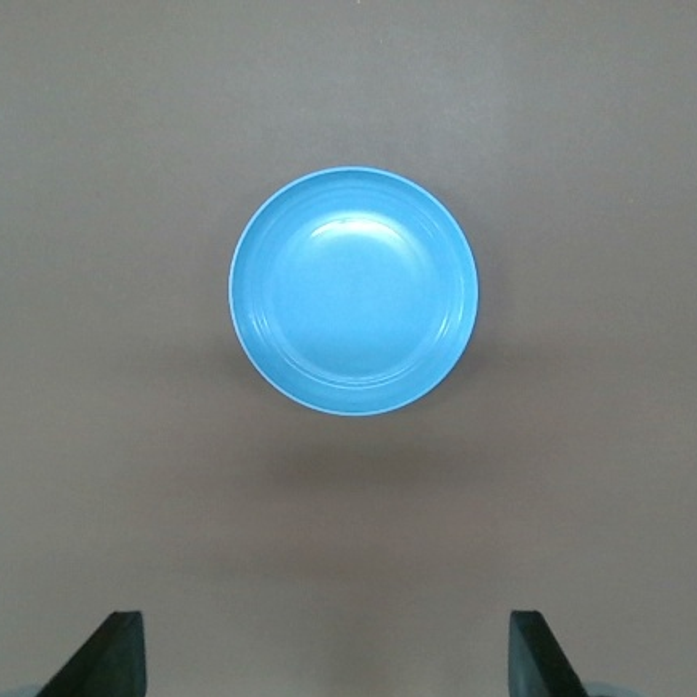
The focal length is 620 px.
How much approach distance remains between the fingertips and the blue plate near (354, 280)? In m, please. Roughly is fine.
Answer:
The blue plate near (354, 280) is 0.36 m ahead.
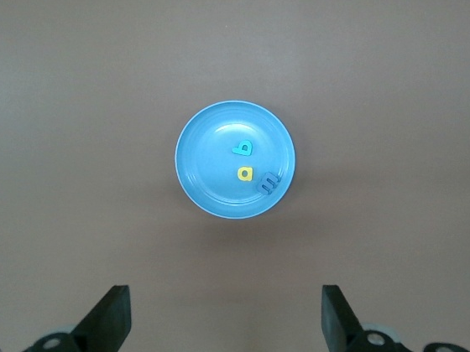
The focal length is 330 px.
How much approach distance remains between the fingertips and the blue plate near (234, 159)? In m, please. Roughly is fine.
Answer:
The blue plate near (234, 159) is 0.39 m ahead.
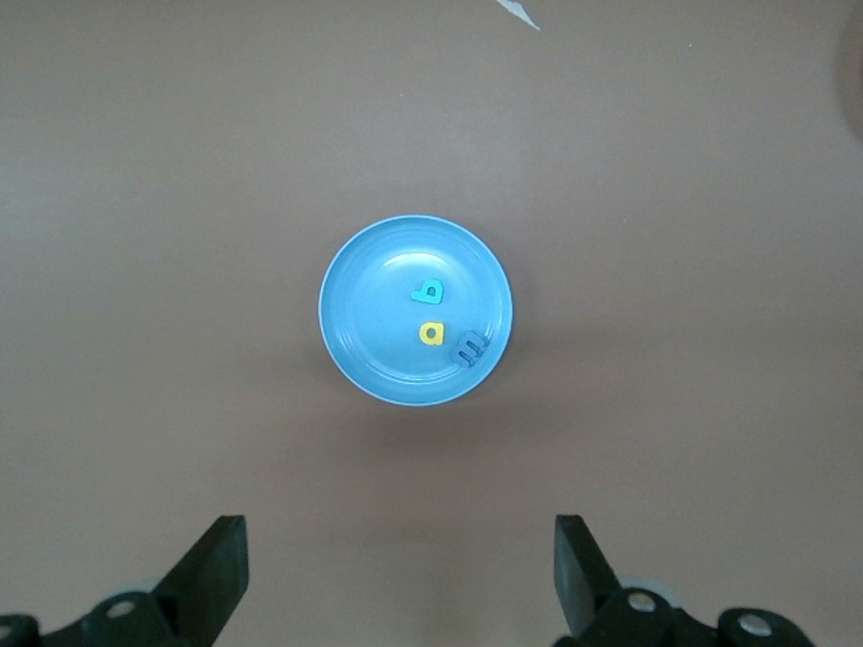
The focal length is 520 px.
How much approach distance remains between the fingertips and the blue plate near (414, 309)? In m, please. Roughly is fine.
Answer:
The blue plate near (414, 309) is 0.39 m ahead.
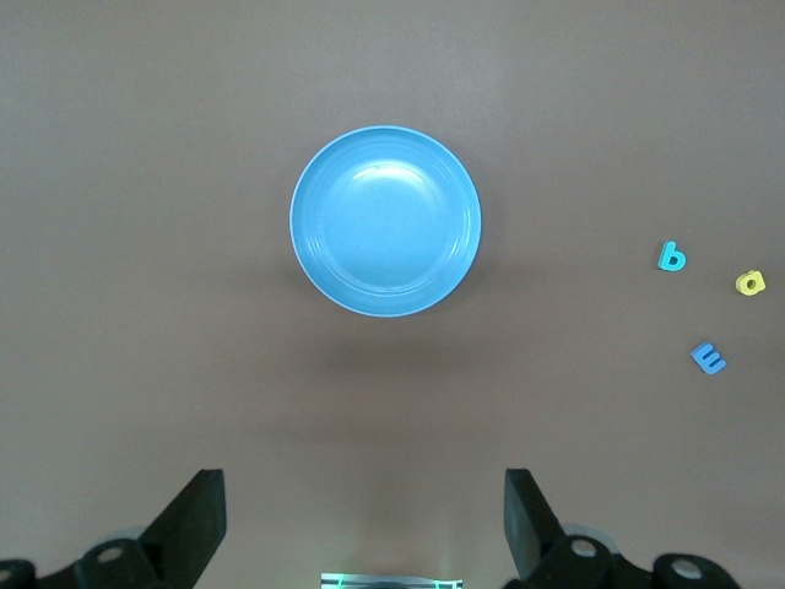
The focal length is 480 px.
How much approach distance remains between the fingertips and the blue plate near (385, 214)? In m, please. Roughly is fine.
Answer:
The blue plate near (385, 214) is 0.35 m ahead.
